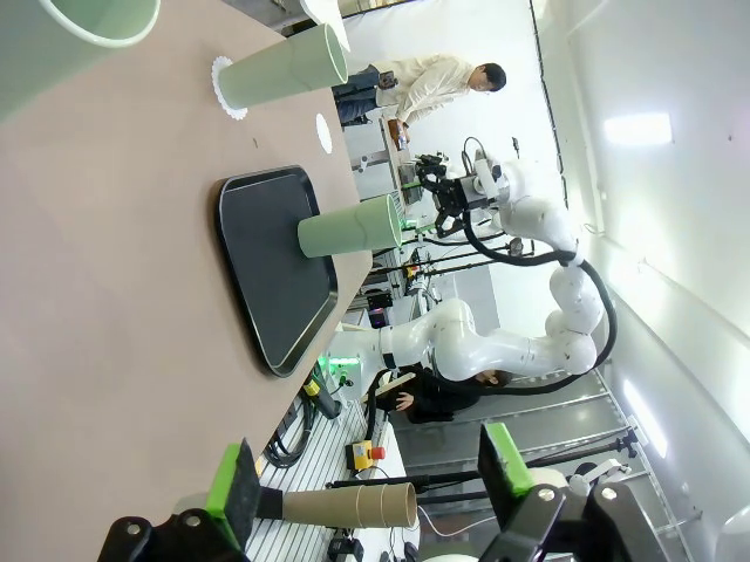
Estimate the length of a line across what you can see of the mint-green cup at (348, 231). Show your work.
True size ≈ 6.7 cm
Edge pixels: (346, 209), (351, 251)
Size in the image = sqrt((351 - 346)^2 + (251 - 209)^2) = 42 px
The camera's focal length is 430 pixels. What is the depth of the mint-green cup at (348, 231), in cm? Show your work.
Depth = focal length * true size / size in the image = 430 * 6.7 / 42 = 68.6 cm
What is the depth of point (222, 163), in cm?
48.6
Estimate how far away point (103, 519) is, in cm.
22.7
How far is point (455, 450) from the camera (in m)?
3.806
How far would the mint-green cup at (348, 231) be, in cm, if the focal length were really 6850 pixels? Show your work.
Depth = focal length * true size / size in the image = 6850 * 6.7 / 42 = 1092.7 cm
